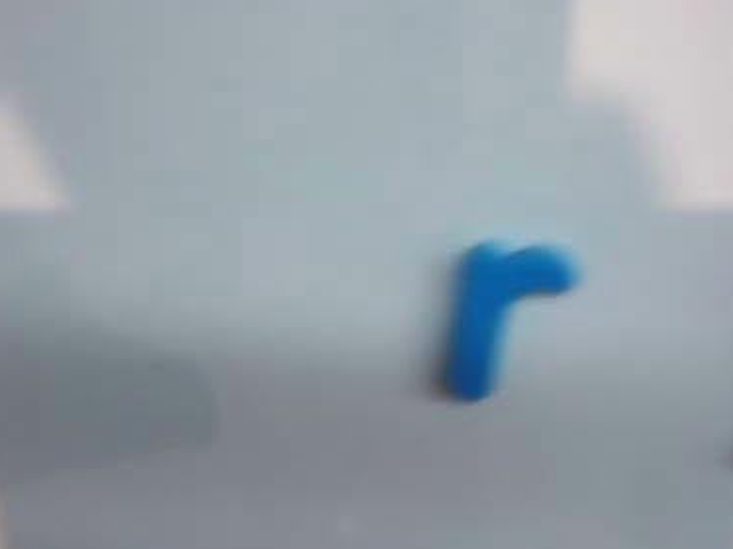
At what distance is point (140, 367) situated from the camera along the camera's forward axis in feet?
0.450

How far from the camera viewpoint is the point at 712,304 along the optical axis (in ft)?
0.436

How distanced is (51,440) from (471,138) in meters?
0.079

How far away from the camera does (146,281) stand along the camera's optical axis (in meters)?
0.133

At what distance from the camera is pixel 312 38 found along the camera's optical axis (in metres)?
0.124

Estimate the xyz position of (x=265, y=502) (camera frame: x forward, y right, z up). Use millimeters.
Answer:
(143, -16, -37)

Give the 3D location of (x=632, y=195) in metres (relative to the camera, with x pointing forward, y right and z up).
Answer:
(0.129, 0.039, 0.012)

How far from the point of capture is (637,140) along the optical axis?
12.6 centimetres

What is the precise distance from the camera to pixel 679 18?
0.122 meters

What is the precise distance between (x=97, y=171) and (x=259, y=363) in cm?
3.6

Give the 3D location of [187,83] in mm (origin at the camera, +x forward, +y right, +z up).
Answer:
(126, -24, 26)

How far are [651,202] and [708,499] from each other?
5.1 centimetres

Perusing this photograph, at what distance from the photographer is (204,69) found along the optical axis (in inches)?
4.92

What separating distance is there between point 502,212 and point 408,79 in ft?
0.076

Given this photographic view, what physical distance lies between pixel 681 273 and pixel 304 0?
0.067 meters

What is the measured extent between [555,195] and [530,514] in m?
0.053

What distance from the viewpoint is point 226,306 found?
0.134 meters

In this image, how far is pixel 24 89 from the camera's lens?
12.6 centimetres
